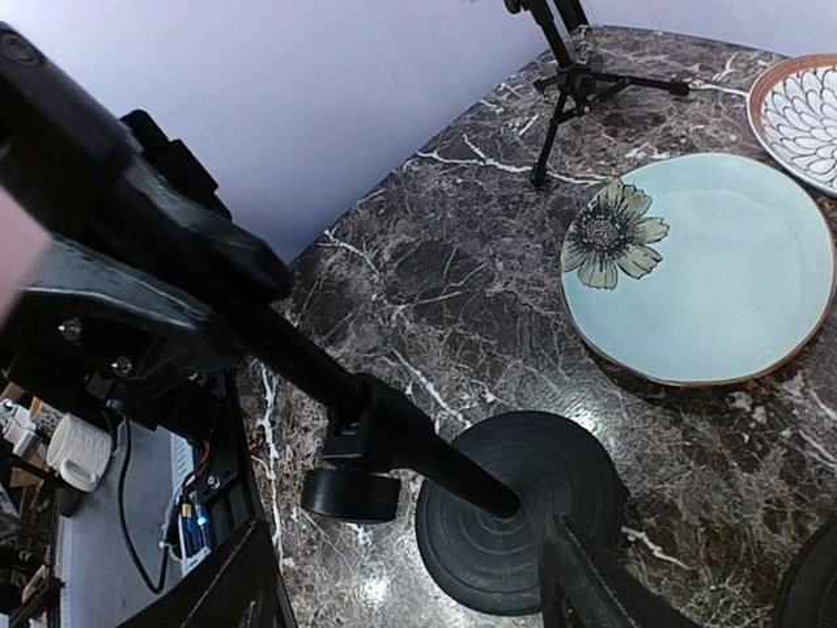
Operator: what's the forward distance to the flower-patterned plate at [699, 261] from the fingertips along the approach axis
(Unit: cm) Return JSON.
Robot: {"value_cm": 18.8}
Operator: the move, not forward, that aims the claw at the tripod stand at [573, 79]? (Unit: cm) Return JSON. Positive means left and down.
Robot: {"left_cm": -15.9, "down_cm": -13.3}
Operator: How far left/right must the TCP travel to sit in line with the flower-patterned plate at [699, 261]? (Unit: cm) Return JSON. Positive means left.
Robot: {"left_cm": -19.8}
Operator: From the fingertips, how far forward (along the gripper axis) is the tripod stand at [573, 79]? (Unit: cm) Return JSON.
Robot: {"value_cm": 37.2}
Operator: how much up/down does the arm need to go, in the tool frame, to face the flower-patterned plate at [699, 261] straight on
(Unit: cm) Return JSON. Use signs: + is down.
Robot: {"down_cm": -0.9}
